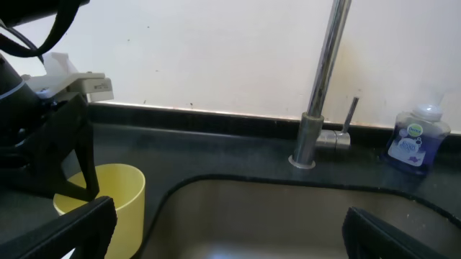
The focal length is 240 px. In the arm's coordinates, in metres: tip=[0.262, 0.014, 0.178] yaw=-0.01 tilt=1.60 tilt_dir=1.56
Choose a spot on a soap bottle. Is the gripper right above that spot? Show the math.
Soap bottle: pixel (415, 140)
Where the gripper would land: below the image
Offset right in the image ≈ 0.323 m
Offset up in the image ≈ 0.288 m
Image right, in the arm's axes = (cos(yaw), sin(yaw)) = (cos(-0.01), sin(-0.01)) = (1.000, -0.010)
Image up, in the arm's axes = (-sin(yaw), cos(yaw)) = (0.010, 1.000)
Move = offset right × image right + offset up × image up = 0.323 × (1.000, -0.010) + 0.288 × (0.010, 1.000) = (0.326, 0.285) m
Goal = tip + move = (0.262, 0.014) + (0.326, 0.285) = (0.588, 0.299) m
Length of the move = √(0.326² + 0.285²) = 0.433 m
Lined up (within 0.02 m)? 0.433 ≥ 0.02, so no
